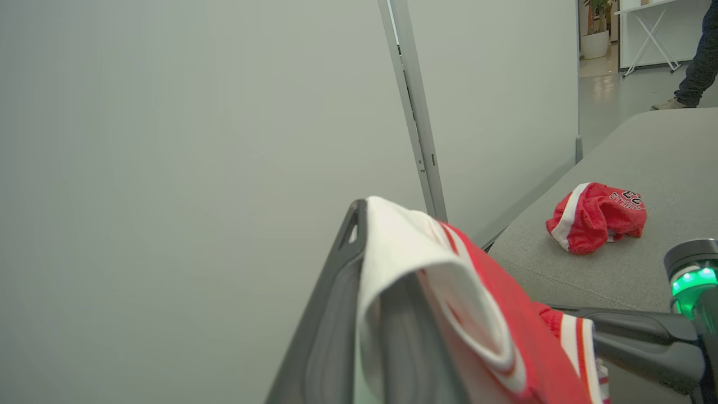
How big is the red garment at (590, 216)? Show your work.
Real size ≈ 18.7 cm
Endpoints: (548, 230), (642, 200)
Size in pixels = sqrt((642 - 548)^2 + (230 - 200)^2) = 99 px
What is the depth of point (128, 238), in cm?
44.3
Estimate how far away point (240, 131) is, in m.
0.51
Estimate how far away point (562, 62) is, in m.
1.09
